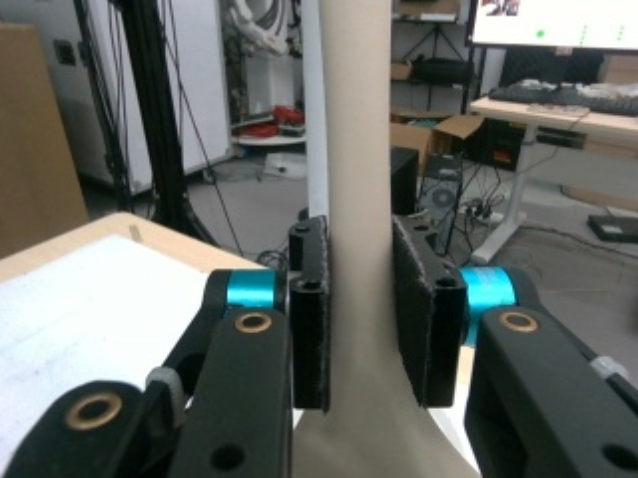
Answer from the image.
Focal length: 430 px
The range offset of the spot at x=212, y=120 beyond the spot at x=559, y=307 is 1.06 metres.
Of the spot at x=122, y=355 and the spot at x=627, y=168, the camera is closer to the spot at x=122, y=355.
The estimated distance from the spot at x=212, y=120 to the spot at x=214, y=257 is 2.11 metres.
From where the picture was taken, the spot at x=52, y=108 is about 1.68 metres away.
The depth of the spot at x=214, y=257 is 0.61 metres.
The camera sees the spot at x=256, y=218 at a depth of 2.15 metres.
